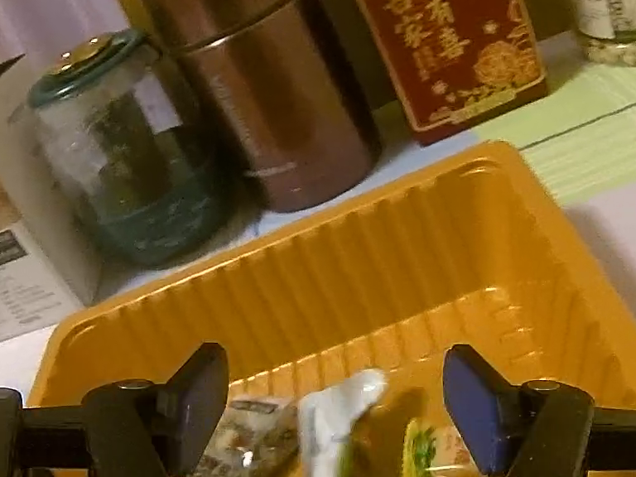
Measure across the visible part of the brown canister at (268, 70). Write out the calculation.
Real size ≈ 10.3 cm
Edges: (204, 104), (336, 36)
Size in the image = √((336 − 204)² + (104 − 36)²) = 148 px
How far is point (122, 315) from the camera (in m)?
0.32
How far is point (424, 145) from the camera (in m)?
0.45
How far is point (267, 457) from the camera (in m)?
0.26
